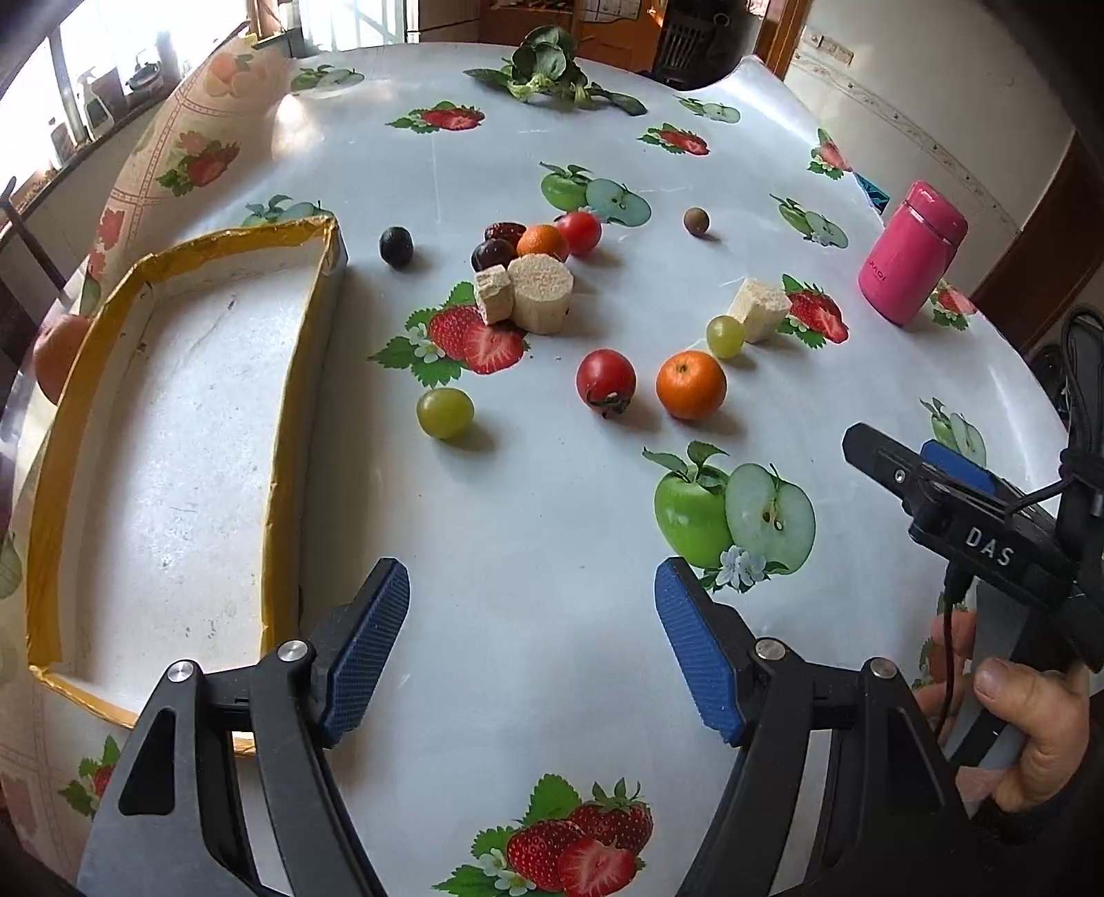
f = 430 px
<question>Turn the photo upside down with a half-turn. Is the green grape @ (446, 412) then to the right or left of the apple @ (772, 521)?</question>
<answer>Right.</answer>
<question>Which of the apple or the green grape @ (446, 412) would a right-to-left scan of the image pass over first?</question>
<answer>The apple.</answer>
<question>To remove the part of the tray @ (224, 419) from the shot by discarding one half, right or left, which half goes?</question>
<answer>Left.</answer>
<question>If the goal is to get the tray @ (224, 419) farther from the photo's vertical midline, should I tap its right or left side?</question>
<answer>Right.</answer>
